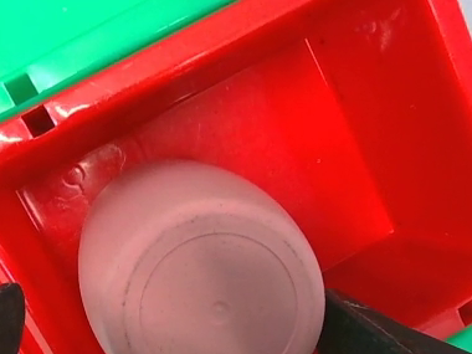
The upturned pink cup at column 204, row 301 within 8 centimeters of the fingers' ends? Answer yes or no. yes
